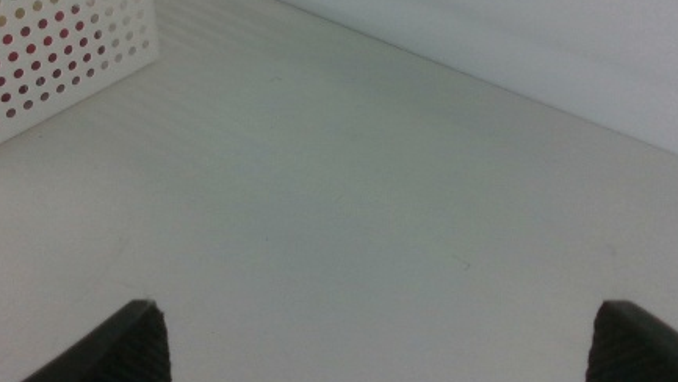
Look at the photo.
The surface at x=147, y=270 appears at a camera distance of 51.1 cm.
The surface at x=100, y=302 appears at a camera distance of 48.9 cm.
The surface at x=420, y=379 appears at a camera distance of 44.6 cm.
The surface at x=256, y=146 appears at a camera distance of 61.2 cm.
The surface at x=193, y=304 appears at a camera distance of 48.9 cm.
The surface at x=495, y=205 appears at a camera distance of 55.7 cm.
